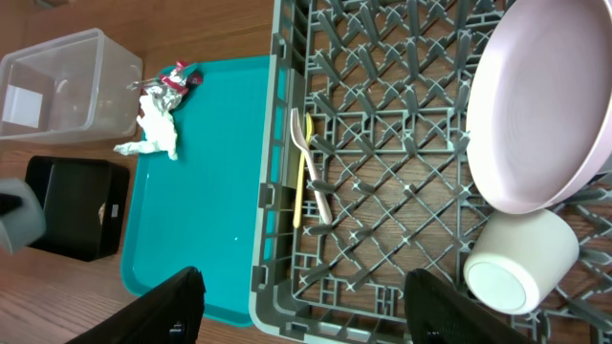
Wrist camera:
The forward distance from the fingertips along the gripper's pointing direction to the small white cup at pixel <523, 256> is 4.9 inches.
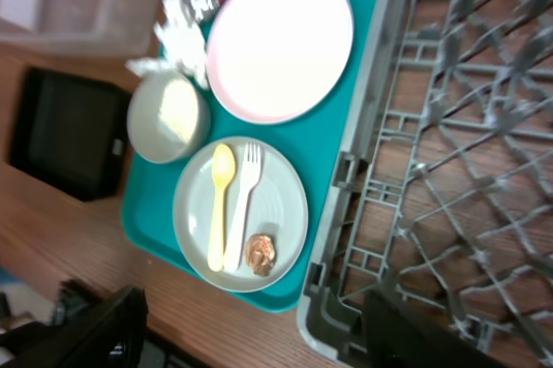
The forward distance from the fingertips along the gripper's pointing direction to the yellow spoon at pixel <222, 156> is 12.8 inches.
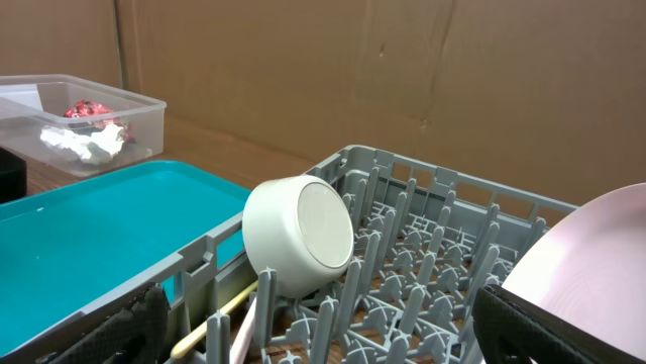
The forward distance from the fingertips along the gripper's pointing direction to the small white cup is 6.2 inches.
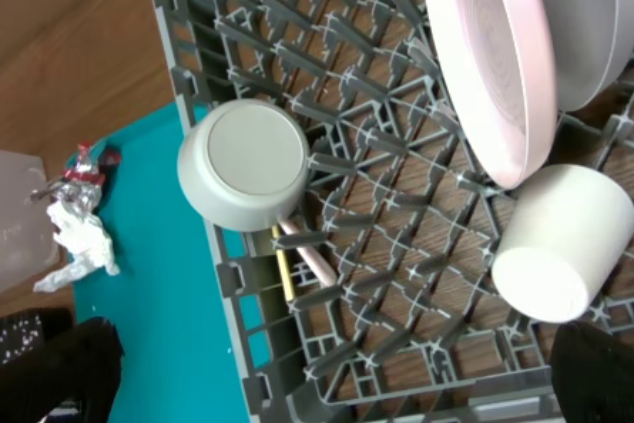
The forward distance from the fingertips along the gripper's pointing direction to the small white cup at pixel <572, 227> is 6.5 inches.
